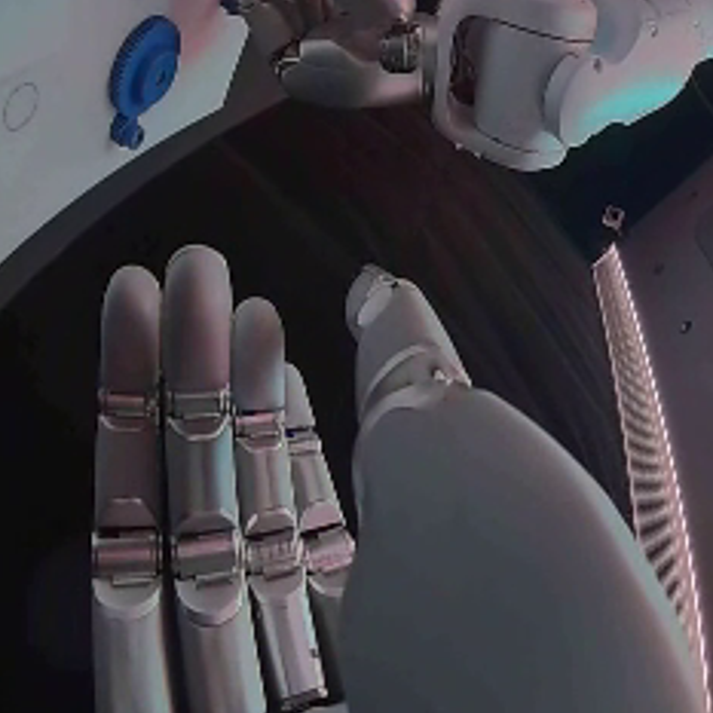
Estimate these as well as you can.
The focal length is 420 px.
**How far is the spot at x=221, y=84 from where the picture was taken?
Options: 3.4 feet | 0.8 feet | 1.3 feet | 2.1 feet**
1.3 feet

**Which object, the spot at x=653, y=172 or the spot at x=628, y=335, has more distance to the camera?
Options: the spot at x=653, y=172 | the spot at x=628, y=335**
the spot at x=653, y=172

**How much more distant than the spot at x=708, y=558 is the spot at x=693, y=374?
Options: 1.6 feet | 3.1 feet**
1.6 feet

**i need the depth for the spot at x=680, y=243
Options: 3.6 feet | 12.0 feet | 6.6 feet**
6.6 feet

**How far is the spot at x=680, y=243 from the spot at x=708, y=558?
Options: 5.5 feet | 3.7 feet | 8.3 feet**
5.5 feet

